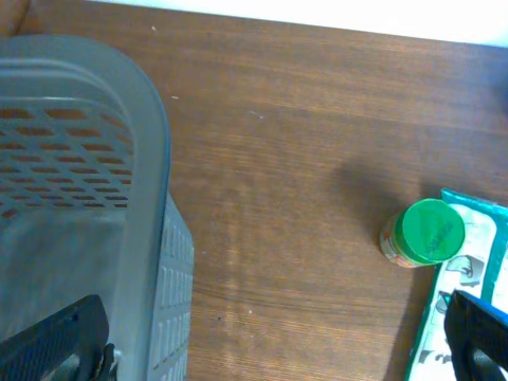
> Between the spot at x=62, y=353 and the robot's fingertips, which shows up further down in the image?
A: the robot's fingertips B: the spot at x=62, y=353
B: the spot at x=62, y=353
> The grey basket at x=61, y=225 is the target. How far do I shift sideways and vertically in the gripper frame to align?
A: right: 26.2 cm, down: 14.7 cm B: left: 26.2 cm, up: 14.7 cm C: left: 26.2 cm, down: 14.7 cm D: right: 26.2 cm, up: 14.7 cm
C: left: 26.2 cm, down: 14.7 cm
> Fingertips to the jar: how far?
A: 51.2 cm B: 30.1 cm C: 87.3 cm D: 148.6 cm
B: 30.1 cm
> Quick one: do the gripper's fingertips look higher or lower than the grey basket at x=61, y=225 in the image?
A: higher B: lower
B: lower
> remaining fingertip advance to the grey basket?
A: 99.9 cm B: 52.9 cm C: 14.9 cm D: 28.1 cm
D: 28.1 cm
